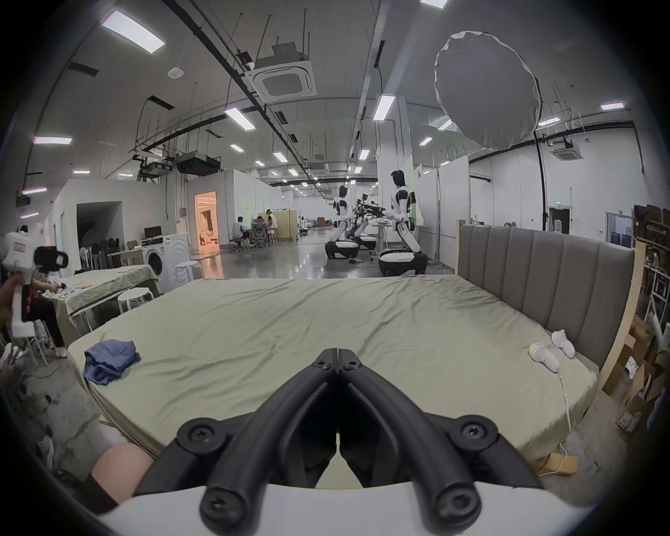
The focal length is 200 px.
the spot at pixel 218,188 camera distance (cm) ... 661.0
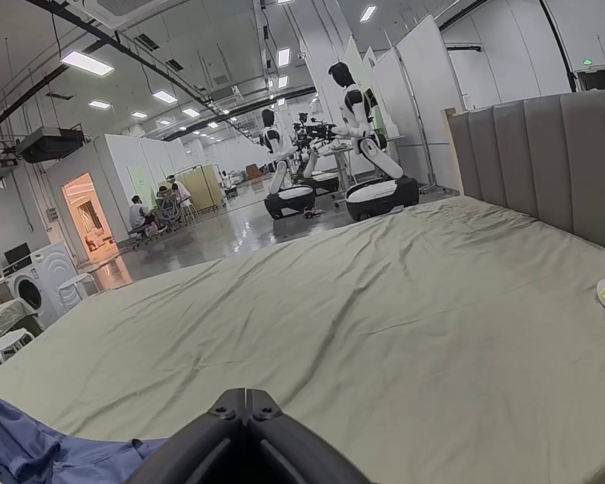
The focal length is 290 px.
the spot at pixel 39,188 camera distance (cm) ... 575.1
